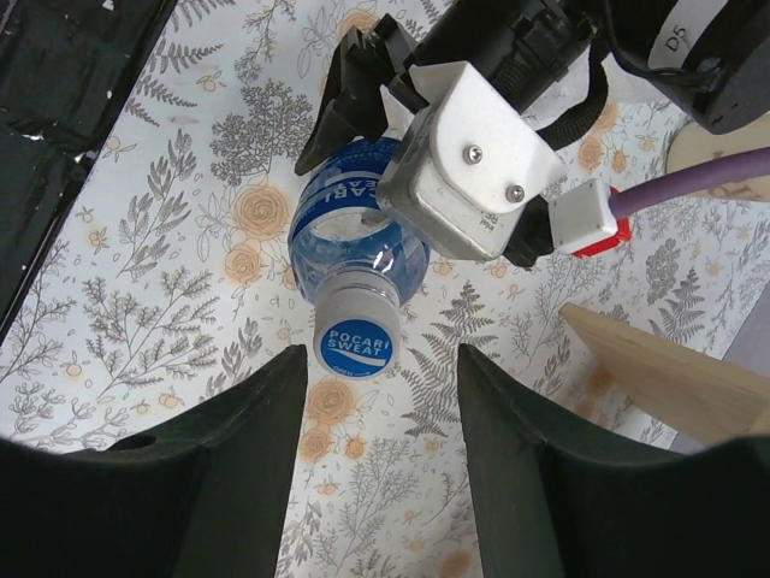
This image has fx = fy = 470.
Q1. Tell me the along-axis distance from the gripper's tips to the blue-labelled bottle at 359,265. Reply in plain English.
A1. Ignoring sideways offset, the blue-labelled bottle at 359,265 is ahead of the fingertips along the gripper's pointing direction by 4.1 cm.

Q2. How much do the fingers need to go left or right to get in line with the blue-labelled bottle at 359,265? Reply in plain English.
A2. Measured sideways from the fingers, the position of the blue-labelled bottle at 359,265 is 0.9 cm to the left.

Q3. In a straight line, how far is the bottle cap at 356,340 from the fingertips? Reply in plain English.
A3. Measured from the fingertips, the bottle cap at 356,340 is 1.1 cm away.

